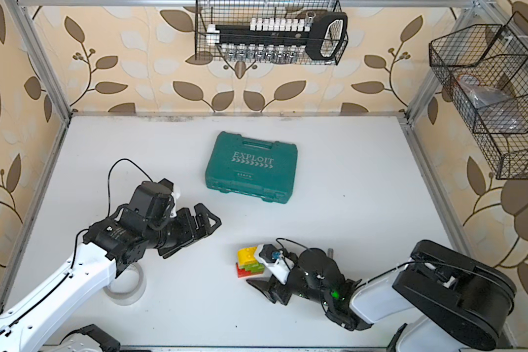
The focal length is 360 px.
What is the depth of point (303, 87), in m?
1.175
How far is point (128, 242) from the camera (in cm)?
56.3
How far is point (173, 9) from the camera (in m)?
0.967
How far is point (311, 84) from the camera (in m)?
1.174
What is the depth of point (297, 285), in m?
0.770
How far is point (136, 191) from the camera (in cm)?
61.6
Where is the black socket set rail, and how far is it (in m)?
(322, 35), 0.852 m
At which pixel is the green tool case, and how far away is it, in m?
(266, 170), 1.032 m
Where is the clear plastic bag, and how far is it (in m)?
(498, 110), 0.712 m
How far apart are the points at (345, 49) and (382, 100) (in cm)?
43.6
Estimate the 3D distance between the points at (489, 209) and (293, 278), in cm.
56.8
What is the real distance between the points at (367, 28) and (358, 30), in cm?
2.4
